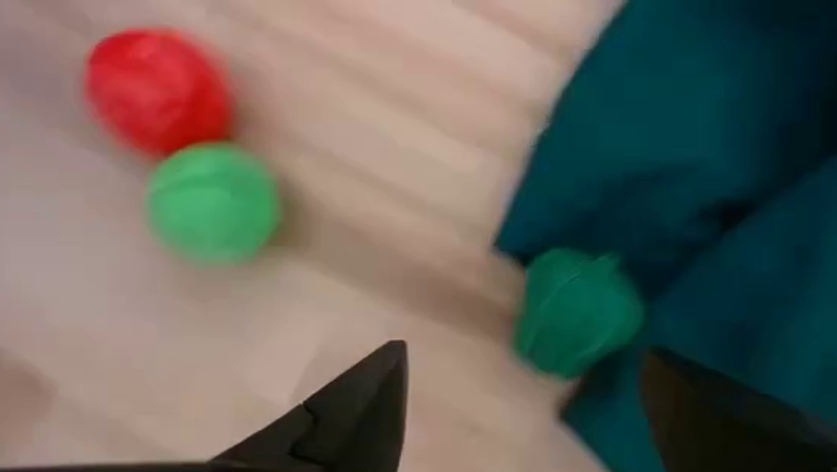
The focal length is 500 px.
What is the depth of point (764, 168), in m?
0.21
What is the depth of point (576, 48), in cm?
24.2
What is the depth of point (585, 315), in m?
0.20
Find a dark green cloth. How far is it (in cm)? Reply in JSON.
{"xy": [757, 120], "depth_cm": 21.4}
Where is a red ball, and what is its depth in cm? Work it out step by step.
Pixel: (157, 89)
Opposite edges: (93, 107), (216, 73)
Apparent size = √((216 − 93)² + (107 − 73)²) = 128 px
Actual size ≈ 5.1 cm
Depth = focal length × actual size ÷ apparent size = 500 × 5.1 ÷ 128 = 19.9 cm
